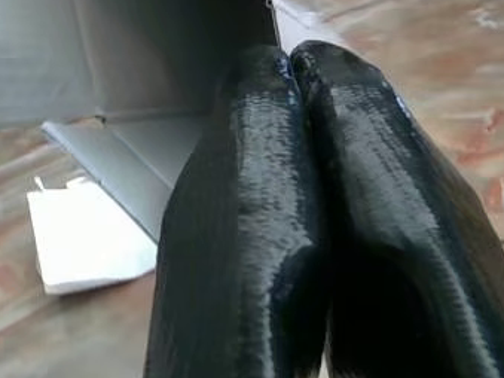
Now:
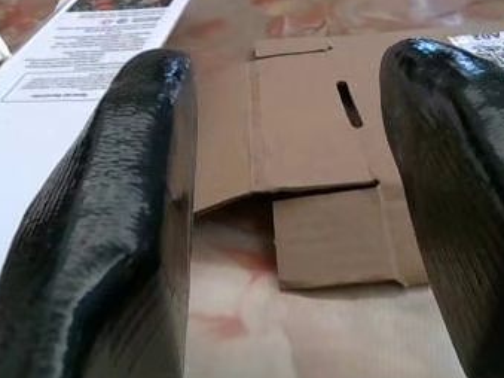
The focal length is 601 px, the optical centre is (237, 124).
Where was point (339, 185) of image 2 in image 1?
out of view
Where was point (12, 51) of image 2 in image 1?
hidden
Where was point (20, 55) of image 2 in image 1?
hidden
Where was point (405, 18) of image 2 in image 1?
out of view
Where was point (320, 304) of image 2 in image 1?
out of view
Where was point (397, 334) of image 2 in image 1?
out of view
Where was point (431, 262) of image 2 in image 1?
on the gripper
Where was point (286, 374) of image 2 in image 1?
out of view
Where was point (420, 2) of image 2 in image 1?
out of view
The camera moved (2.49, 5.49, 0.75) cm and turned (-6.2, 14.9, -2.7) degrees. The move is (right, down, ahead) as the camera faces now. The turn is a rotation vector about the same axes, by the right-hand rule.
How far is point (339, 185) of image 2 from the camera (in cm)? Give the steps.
Same point in image 1: out of view, so can't triangulate
Estimated depth ≈ 16.2 cm
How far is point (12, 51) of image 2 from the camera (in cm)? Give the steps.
Same point in image 1: hidden, so can't triangulate
Estimated depth ≈ 32.0 cm
